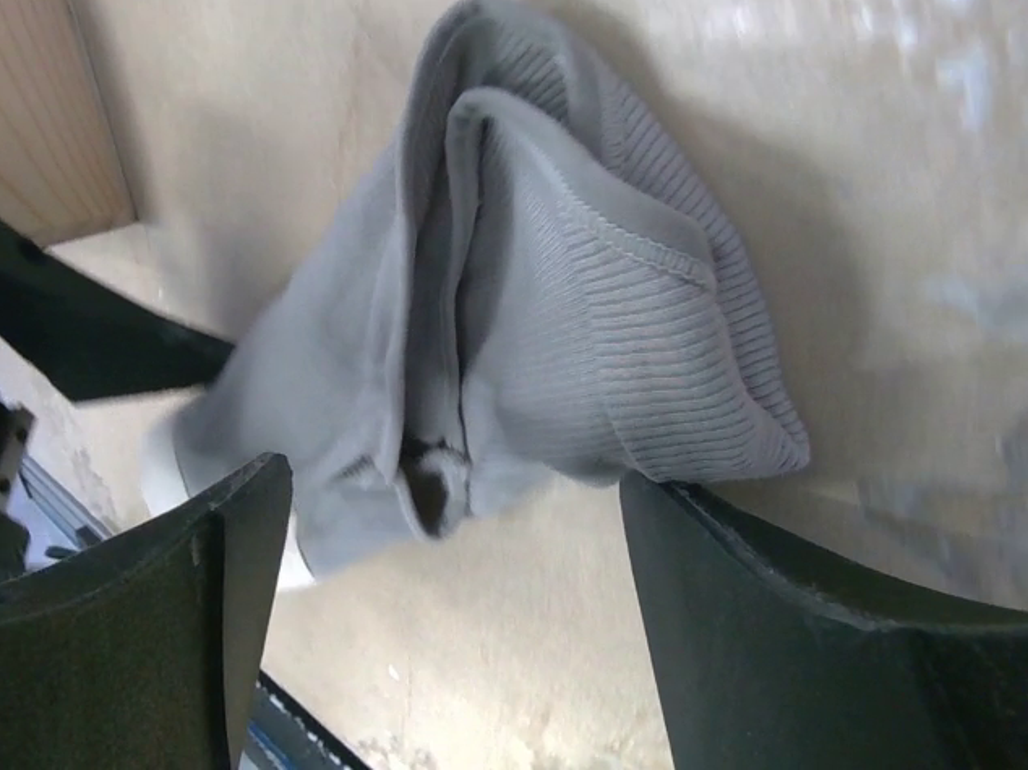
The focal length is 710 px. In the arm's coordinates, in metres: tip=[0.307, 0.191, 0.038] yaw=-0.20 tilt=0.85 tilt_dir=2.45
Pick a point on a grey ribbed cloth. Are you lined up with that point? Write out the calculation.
Grey ribbed cloth: at (509, 333)
Where the gripper would land if it went straight down: (496, 440)
Error right in the image ≈ 0.001 m
Error up in the image ≈ 0.026 m
Image right, in the arm's axes = (cos(yaw), sin(yaw)) = (cos(-0.20), sin(-0.20)) = (0.980, -0.199)
Image up, in the arm's axes = (-sin(yaw), cos(yaw)) = (0.199, 0.980)
Move = error right × image right + error up × image up = 0.001 × (0.980, -0.199) + 0.026 × (0.199, 0.980) = (0.006, 0.025) m
New position = tip + move = (0.307, 0.191) + (0.006, 0.025) = (0.313, 0.216) m
Length of the move = √(0.006² + 0.025²) = 0.026 m
Lined up (within 0.02 m)? 0.026 ≥ 0.02, so no
